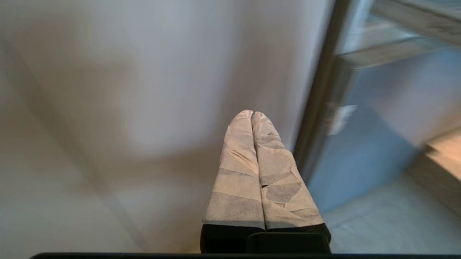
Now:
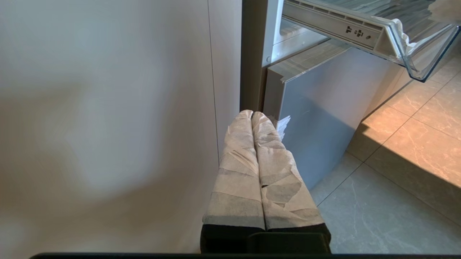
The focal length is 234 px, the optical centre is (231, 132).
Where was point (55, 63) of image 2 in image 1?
[114, 45]
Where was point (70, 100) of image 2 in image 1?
[121, 80]
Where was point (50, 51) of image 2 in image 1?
[111, 35]
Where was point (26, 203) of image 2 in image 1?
[76, 172]
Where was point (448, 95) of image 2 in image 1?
out of view
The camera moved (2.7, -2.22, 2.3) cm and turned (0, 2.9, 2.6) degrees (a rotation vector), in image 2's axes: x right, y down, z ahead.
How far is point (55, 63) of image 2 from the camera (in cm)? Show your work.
Same point in image 1: (114, 45)
Lens distortion: small
Corrected for the turn = (114, 45) rotated by (0, -2.9, -2.6) degrees = (95, 48)
Parallax in x = 95 - 55 = 40 px
Pixels from centre = 95 - 231 = -136 px
Depth = (focal length · move right - pixels from centre · move ahead) / parallax = (234 · 2.7 - (-136) · 2.3) / 40 = (631.8 - (-312.8)) / 40 = 944.6 / 40 = 23.6 cm
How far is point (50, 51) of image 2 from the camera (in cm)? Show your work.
Same point in image 1: (111, 35)
Lens distortion: small
Corrected for the turn = (111, 35) rotated by (0, -2.9, -2.6) degrees = (91, 38)
Parallax in x = 91 - 50 = 41 px
Pixels from centre = 91 - 231 = -140 px
Depth = (focal length · move right - pixels from centre · move ahead) / parallax = (234 · 2.7 - (-140) · 2.3) / 41 = (631.8 - (-322)) / 41 = 953.8 / 41 = 23.3 cm
